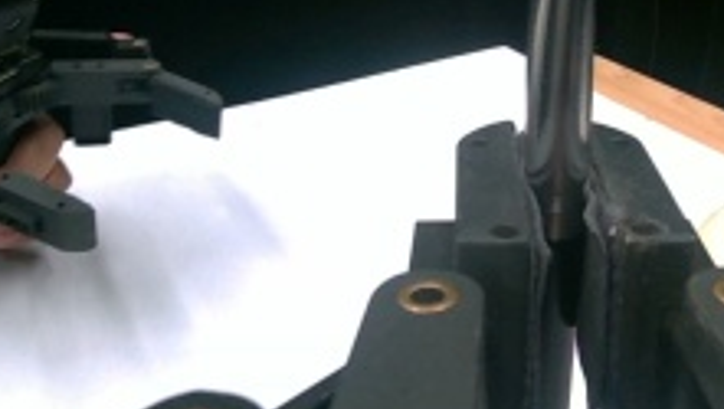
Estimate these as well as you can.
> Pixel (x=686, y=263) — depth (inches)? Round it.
3
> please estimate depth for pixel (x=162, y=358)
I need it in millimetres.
356
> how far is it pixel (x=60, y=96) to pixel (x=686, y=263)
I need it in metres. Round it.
0.35
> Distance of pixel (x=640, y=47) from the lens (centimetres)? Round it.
149
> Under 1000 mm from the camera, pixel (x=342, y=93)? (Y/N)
Y
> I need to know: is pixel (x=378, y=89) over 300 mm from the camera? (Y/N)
Y
